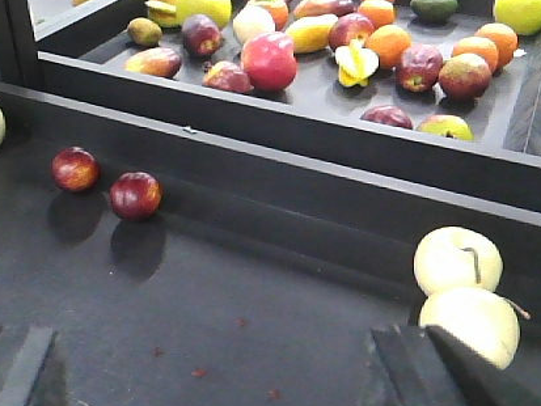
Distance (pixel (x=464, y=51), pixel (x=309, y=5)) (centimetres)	34.8
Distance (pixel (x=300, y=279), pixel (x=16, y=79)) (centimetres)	58.2
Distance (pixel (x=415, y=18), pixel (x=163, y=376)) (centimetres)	105.4
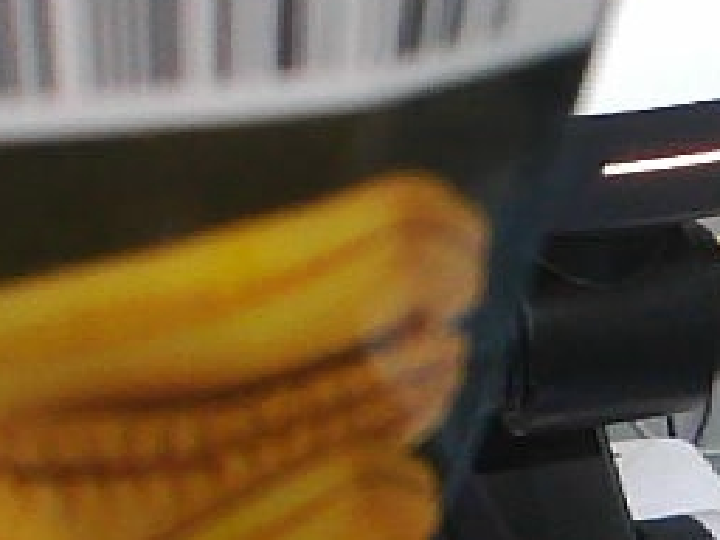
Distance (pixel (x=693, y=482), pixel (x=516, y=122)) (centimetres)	119.7
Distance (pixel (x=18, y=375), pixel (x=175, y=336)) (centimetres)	0.7
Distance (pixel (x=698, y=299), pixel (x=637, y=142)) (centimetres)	16.2
